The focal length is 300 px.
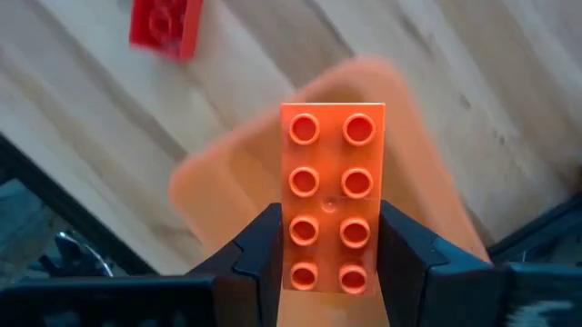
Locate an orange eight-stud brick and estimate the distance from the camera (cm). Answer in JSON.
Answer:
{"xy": [329, 190], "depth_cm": 8.9}

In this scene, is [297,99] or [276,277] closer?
[276,277]

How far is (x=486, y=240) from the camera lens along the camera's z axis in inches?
8.92

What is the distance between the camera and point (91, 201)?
226 millimetres

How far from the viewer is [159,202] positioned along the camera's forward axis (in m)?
0.23

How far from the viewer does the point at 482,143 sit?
0.20 metres

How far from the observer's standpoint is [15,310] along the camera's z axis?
37 millimetres

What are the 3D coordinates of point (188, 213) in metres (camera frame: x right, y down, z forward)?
(-0.082, 0.038, 0.227)

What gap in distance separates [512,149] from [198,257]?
9.75 inches

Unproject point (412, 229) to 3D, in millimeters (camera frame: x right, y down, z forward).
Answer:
(32, 18, 82)

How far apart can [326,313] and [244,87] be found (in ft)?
0.65

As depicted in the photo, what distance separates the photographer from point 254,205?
0.22 metres

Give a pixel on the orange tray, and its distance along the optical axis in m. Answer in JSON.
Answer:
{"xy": [427, 209], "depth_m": 0.220}

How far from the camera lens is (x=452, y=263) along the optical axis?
6.3 cm

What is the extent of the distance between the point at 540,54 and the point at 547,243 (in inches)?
5.00

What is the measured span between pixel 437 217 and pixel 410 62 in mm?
115

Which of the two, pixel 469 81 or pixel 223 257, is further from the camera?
pixel 469 81

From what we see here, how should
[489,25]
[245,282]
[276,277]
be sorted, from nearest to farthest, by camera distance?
1. [245,282]
2. [276,277]
3. [489,25]

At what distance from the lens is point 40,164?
218mm
